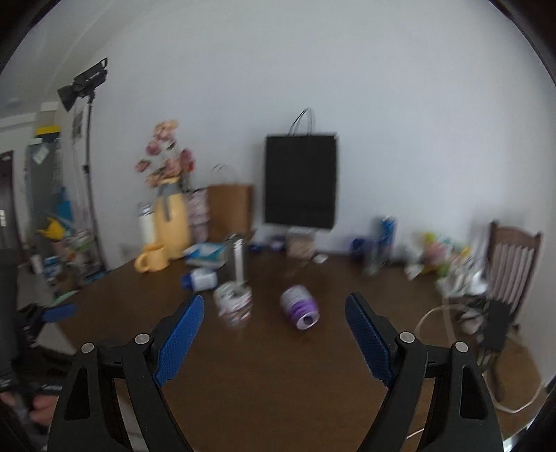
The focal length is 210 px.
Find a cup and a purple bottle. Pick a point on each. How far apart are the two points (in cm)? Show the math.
Cup: pixel (234, 304), depth ≈ 40.3 cm
Purple bottle: pixel (301, 306), depth ≈ 43.7 cm
Offset across the image ≈ 13.7 cm
Depth offset = 43.7 - 40.3 = 3.4 cm
Distance = √(offset across the image² + depth offset²) = √(13.7² + 3.4²) = 14.1 cm
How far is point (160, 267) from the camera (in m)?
0.666
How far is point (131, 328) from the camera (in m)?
0.389
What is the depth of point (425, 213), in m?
0.688
